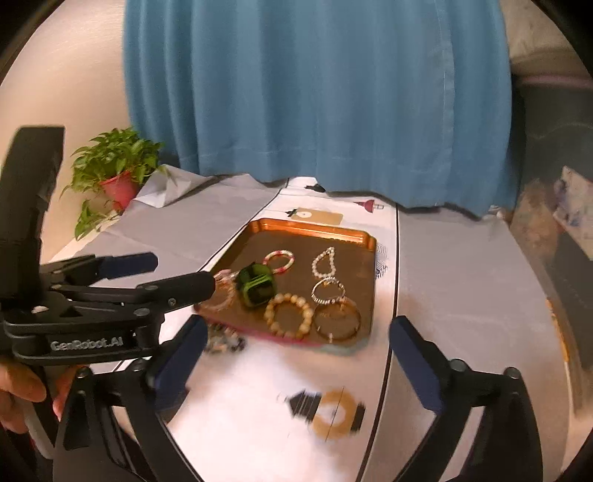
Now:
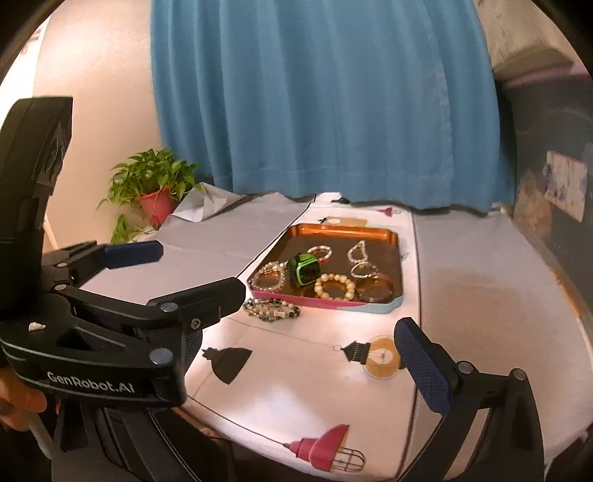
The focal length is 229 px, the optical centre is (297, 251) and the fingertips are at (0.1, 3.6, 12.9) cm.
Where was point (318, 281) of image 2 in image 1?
[271, 303]
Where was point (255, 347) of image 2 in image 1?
[193, 386]
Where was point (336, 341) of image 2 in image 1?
[282, 388]
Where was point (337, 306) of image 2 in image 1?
[288, 342]
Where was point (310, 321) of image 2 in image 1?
[255, 358]
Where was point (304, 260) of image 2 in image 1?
[255, 278]
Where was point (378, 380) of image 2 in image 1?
[324, 442]
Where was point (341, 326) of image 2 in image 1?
[289, 369]
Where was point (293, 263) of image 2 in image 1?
[244, 277]
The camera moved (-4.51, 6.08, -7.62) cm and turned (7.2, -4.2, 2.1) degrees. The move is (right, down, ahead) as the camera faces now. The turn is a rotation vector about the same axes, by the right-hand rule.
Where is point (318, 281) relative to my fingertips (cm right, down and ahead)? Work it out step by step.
Match in image 1: (271, 303)
Lens distortion: small
Corrected for the turn = (271, 303) rotated by (-7.2, 4.2, -2.1) degrees = (290, 335)
Shift in y = 335 - 281 = 54 px
Pixels from centre = 335 - 251 = 84 px
Depth = (focal length × move down - pixels from centre × move ahead) / shift = (229 × 6.08 - 84 × (-7.62)) / 54 = (1392.32 - (-640.08)) / 54 = 2032.4 / 54 = 37.6 cm
Right of the camera ≈ 3.6 cm
Down from the camera ≈ 5.0 cm
From the fingertips = (right, down, depth) - fingertips = (3.6, 5.0, 37.6) - (0.1, 3.6, 12.9) = (3.5, 1.4, 24.7) cm
Between the fingers? no
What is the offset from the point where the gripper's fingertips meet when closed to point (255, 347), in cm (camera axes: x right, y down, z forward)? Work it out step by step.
Match in image 1: (193, 386)
Lens distortion: too large to triangulate
Depth ≈ 27.6 cm
Right of the camera ≈ -5.4 cm
Down from the camera ≈ 12.5 cm
From the fingertips = (right, down, depth) - fingertips = (-5.4, 12.5, 27.6) - (0.1, 3.6, 12.9) = (-5.5, 8.9, 14.7) cm
Between the fingers? no
